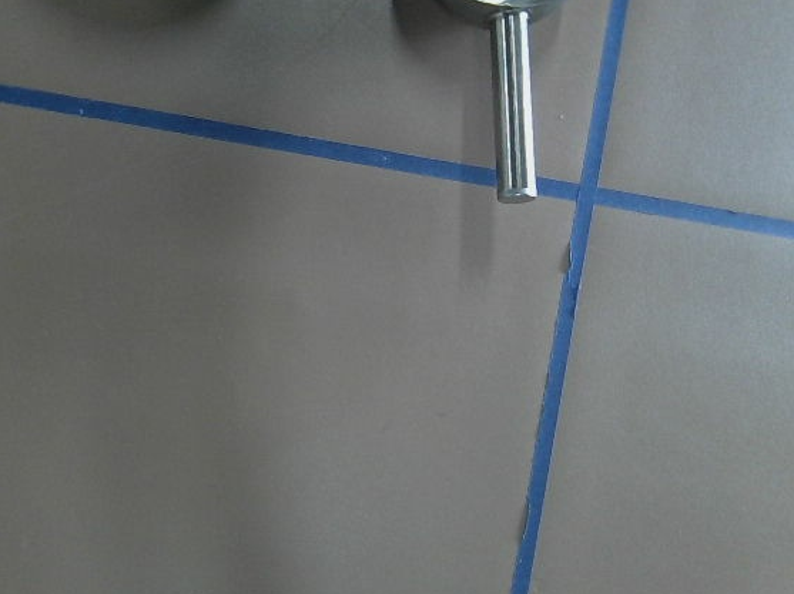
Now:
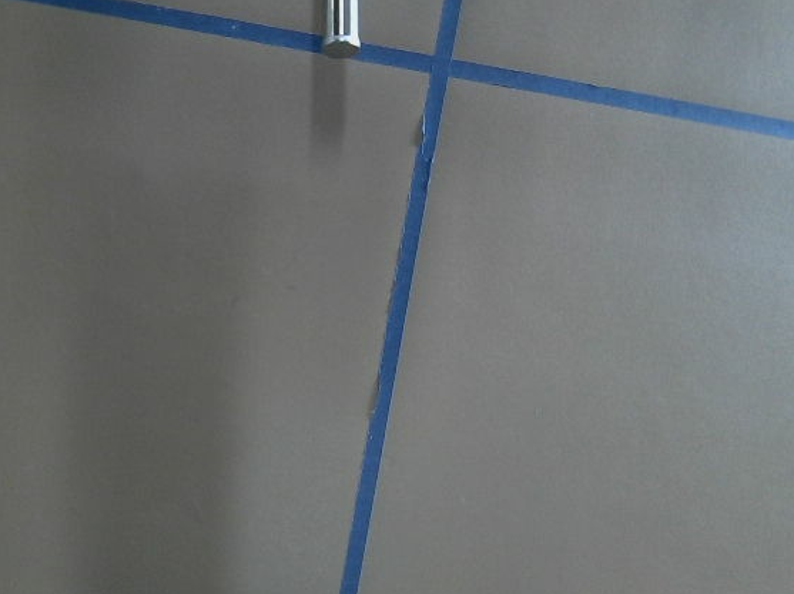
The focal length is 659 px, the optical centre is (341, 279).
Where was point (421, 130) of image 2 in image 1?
[568, 257]
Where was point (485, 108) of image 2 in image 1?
[629, 235]
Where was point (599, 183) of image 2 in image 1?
[739, 306]
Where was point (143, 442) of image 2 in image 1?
[294, 572]
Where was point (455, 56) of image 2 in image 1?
[600, 184]
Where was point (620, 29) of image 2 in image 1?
[758, 156]
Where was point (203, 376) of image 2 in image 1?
[354, 505]
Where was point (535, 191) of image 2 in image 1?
[678, 315]
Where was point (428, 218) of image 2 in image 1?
[575, 344]
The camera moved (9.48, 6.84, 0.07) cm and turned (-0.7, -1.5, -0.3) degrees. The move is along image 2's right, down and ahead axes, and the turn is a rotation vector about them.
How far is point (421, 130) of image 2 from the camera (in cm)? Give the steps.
Same point in image 1: (568, 257)
Lens distortion: small
With the camera's turn undone = (568, 257) rotated by (0.7, 1.5, 0.3) degrees = (588, 250)
Shift in x = 588 - 421 = 167 px
Pixels from centre = 588 - 341 = 247 px
Depth = (focal length * move right - pixels from centre * move ahead) / shift = (659 * 9.48 - 247 * 0.07) / 167 = (6247.32 - 17.29) / 167 = 6230.03 / 167 = 37.3 cm
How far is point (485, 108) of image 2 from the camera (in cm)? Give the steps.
Same point in image 1: (629, 235)
Lens distortion: small
With the camera's turn undone = (629, 235) rotated by (0.7, 1.5, 0.3) degrees = (650, 228)
Shift in x = 650 - 485 = 165 px
Pixels from centre = 650 - 341 = 309 px
Depth = (focal length * move right - pixels from centre * move ahead) / shift = (659 * 9.48 - 309 * 0.07) / 165 = (6247.32 - 21.63) / 165 = 6225.69 / 165 = 37.7 cm
